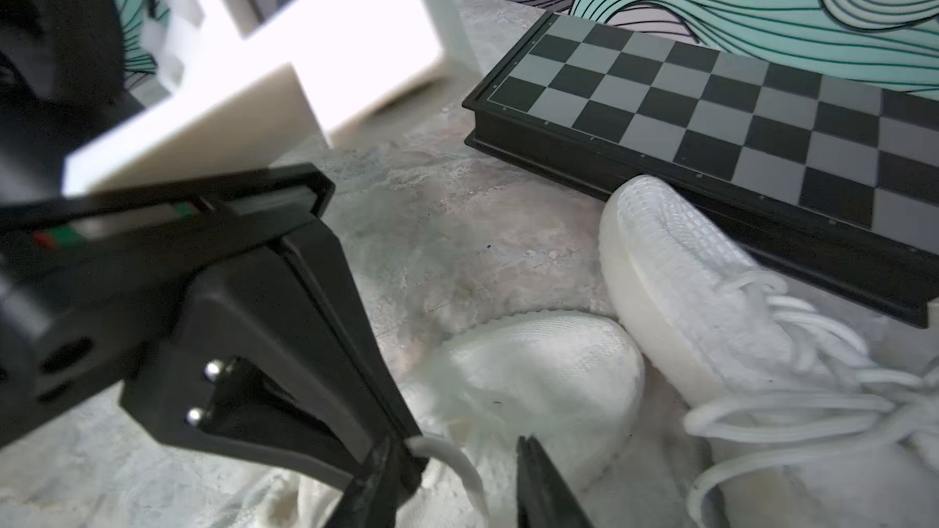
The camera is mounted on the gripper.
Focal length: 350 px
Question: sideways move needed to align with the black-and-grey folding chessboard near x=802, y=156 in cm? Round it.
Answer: 23 to the right

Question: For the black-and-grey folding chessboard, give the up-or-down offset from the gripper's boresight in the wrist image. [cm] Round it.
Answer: 4 up

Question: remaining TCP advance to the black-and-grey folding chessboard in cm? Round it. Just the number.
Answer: 17

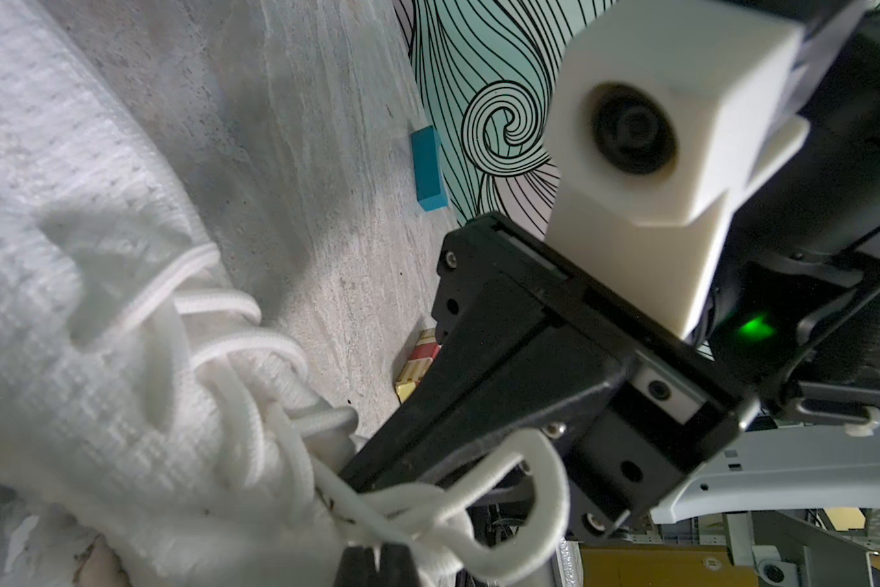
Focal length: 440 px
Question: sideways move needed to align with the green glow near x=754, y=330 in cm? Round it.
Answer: 17 to the right

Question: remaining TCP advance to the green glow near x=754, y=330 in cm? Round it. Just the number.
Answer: 11

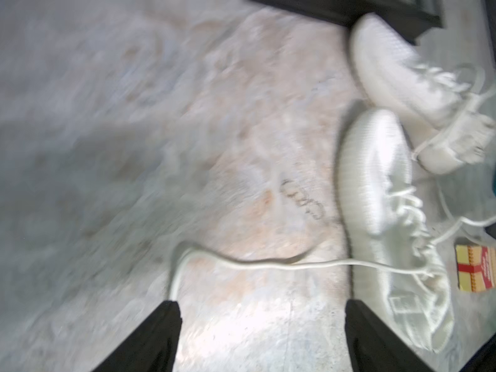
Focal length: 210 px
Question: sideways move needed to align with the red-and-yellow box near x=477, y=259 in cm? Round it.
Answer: 34 to the right

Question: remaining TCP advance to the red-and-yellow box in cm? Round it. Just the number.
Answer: 19

